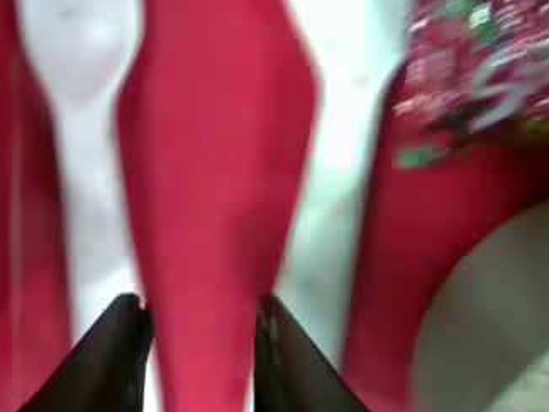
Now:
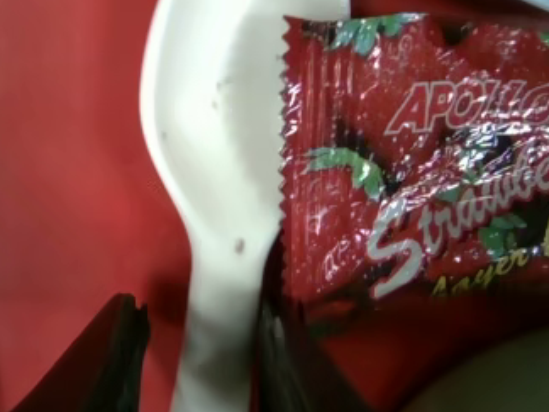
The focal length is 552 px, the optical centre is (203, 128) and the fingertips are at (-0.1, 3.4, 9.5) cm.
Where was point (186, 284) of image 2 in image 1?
[312, 113]
